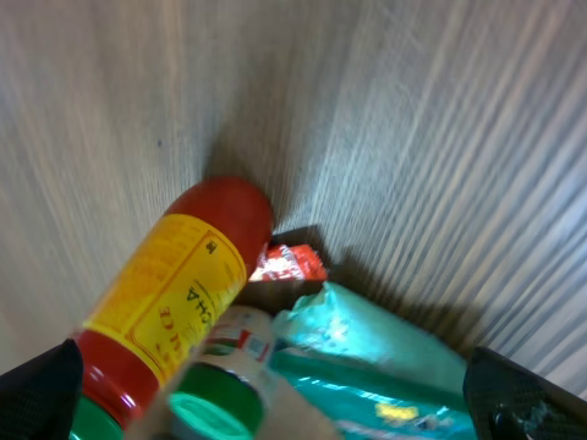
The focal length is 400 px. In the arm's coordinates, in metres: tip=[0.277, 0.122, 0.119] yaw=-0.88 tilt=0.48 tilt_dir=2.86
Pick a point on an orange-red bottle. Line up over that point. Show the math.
Orange-red bottle: at (188, 268)
Going straight down, the gripper lands at: (384, 131)
Error right in the image ≈ -0.068 m
Error up in the image ≈ -0.049 m
Image right, in the arm's axes = (cos(yaw), sin(yaw)) = (cos(-0.88), sin(-0.88)) = (0.637, -0.771)
Image up, in the arm's axes = (-sin(yaw), cos(yaw)) = (0.771, 0.637)
Move = error right * image right + error up * image up = -0.068 * (0.637, -0.771) + (-0.049) * (0.771, 0.637) = (-0.081, 0.021) m
Target = tip + move = (0.277, 0.122) + (-0.081, 0.021) = (0.196, 0.143) m
Distance to move = sqrt((-0.081)^2 + 0.021^2) = 0.084 m
Lined up to begin with (within 0.02 m)? 0.084 >= 0.02, so no
